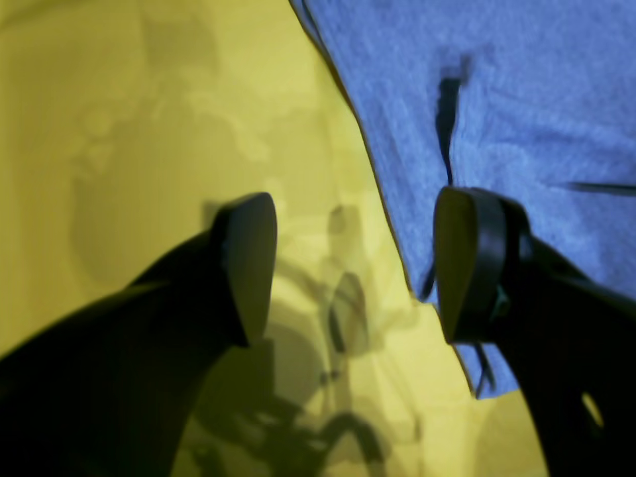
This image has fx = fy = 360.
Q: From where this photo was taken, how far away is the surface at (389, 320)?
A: Maybe 0.228 metres.
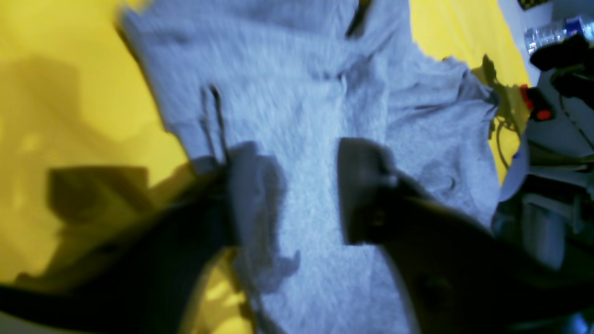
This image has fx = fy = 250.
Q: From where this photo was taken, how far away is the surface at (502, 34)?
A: Maybe 0.476 metres.
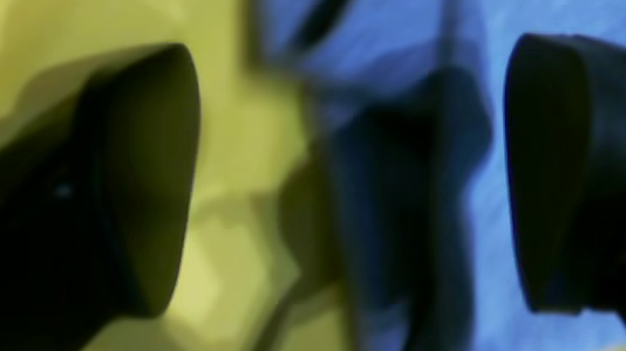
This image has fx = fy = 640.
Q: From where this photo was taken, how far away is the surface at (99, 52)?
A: Maybe 0.107 metres.
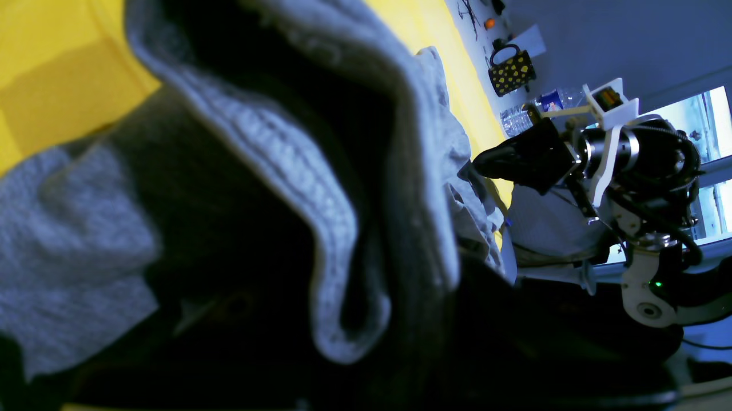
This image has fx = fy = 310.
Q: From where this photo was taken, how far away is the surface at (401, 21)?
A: Maybe 0.381 metres.
